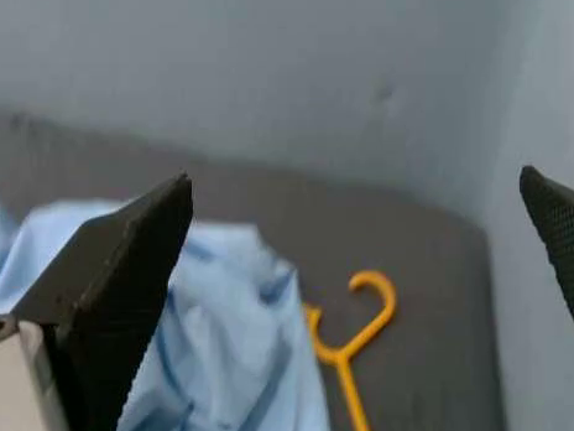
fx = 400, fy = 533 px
- the spot at pixel [220, 99] distance from lens: 67.2 cm
- camera-nearest of the spot at pixel [87, 60] and the spot at pixel [316, 349]: the spot at pixel [316, 349]
- nearest pick (the spot at pixel [88, 234], the spot at pixel [142, 130]): the spot at pixel [88, 234]
- depth of the spot at pixel [563, 373]: 29.1 cm
